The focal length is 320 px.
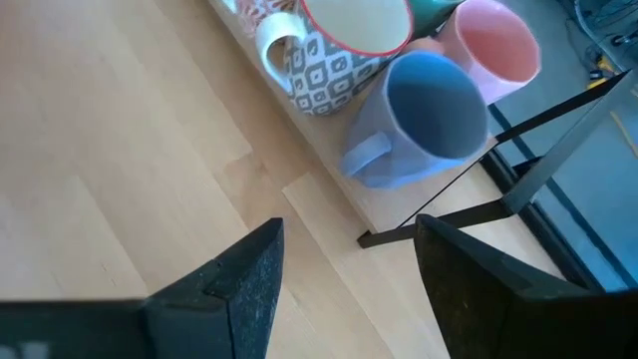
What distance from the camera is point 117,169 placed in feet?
0.92

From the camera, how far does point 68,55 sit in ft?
0.98

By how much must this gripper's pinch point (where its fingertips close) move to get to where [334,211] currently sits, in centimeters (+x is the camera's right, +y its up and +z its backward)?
(0.3, -1.3, -22.3)

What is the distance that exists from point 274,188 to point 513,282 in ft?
0.89

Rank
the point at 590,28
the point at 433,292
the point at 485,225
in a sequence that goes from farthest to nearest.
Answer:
the point at 590,28 → the point at 485,225 → the point at 433,292

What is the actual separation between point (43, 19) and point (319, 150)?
0.29 m

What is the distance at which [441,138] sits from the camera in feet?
0.87

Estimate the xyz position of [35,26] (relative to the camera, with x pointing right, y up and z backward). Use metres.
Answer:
(-0.263, 0.143, -0.298)

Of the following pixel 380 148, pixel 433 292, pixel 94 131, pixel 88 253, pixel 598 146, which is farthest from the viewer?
pixel 598 146

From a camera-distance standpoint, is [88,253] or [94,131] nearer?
[88,253]

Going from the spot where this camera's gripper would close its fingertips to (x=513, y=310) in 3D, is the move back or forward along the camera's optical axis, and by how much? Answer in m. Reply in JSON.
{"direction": "back", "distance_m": 0.049}

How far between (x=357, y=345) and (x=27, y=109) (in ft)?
1.16

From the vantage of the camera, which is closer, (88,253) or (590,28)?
(88,253)

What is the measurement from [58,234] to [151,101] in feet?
0.45

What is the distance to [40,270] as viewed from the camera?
9.56 inches

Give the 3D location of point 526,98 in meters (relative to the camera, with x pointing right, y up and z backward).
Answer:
(1.066, 0.428, -1.673)

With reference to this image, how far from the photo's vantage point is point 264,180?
32.0 cm

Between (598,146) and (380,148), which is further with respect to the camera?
(598,146)

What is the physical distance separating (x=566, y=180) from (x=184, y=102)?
182.7cm

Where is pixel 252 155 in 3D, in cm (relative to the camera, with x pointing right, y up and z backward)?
(-6.8, 2.6, -32.4)

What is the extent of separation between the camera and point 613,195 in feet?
5.36

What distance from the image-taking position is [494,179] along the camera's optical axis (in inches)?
16.03

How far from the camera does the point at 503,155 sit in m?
0.41

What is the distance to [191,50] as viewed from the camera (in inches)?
13.36

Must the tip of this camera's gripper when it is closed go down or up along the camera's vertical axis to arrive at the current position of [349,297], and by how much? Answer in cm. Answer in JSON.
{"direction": "down", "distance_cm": 9.2}

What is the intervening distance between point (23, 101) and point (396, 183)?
0.33m

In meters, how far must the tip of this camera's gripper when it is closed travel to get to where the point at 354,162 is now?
0.12
